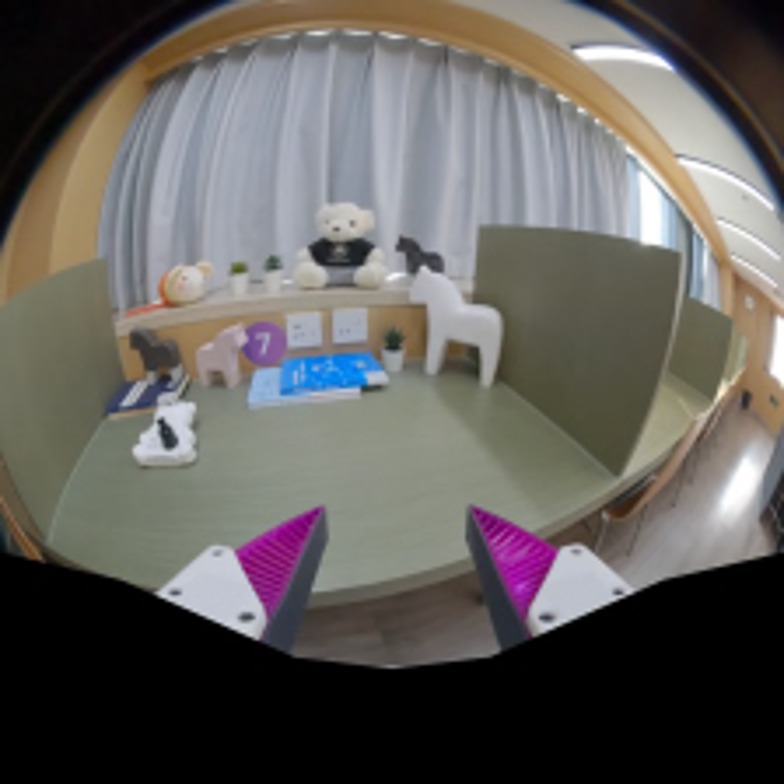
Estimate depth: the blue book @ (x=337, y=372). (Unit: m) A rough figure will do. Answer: 0.70 m
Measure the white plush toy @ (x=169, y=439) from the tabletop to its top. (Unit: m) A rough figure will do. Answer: 0.08 m
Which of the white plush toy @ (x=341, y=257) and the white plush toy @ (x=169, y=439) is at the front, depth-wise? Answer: The white plush toy @ (x=169, y=439)
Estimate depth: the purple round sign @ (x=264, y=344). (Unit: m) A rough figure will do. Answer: 0.72 m
